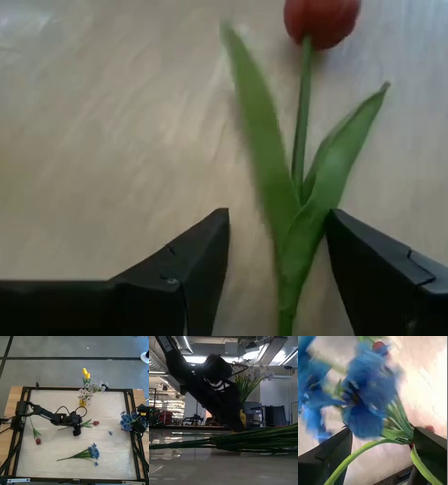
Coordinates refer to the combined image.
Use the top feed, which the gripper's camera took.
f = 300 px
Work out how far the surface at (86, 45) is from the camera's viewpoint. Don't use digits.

Fifteen centimetres

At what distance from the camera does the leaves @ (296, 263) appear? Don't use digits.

Ten centimetres

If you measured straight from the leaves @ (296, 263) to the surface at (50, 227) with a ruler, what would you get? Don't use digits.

Nine centimetres

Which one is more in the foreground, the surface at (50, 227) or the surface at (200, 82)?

The surface at (50, 227)

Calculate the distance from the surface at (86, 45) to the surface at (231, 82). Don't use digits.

Eight centimetres

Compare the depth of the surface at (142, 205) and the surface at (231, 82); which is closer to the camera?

The surface at (142, 205)

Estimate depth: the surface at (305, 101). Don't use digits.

Thirteen centimetres

